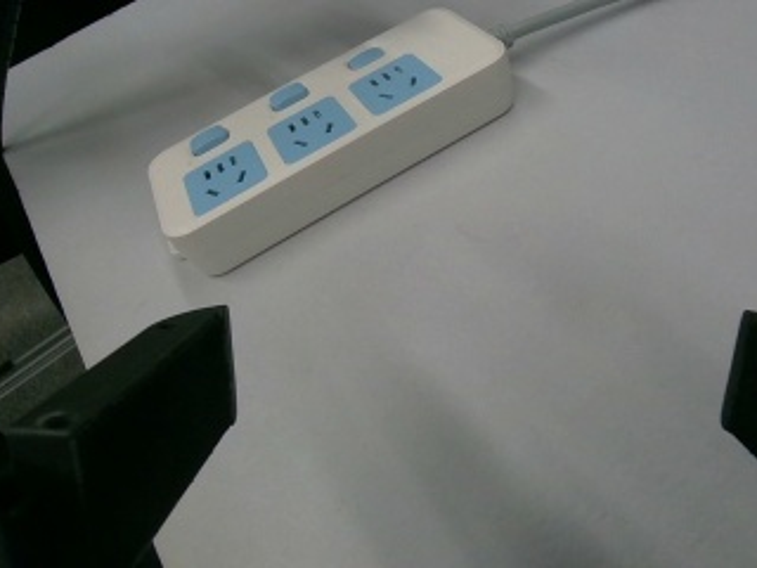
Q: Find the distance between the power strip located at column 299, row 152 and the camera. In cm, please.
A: 21 centimetres.
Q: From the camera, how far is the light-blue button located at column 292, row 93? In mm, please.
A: 238 millimetres.
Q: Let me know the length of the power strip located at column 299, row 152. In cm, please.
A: 16 centimetres.
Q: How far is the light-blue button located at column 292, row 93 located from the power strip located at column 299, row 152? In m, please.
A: 0.04 metres.
